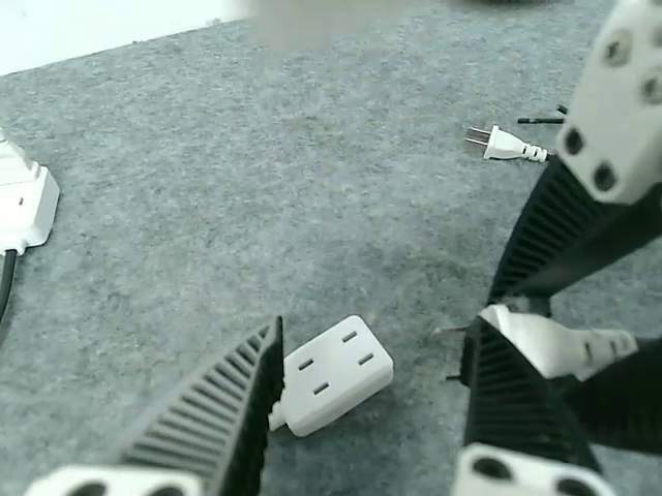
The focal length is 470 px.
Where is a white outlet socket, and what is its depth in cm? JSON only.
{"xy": [333, 374], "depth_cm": 17.3}
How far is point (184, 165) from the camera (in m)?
0.241
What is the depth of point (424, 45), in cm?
28.6
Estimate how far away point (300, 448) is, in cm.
18.1
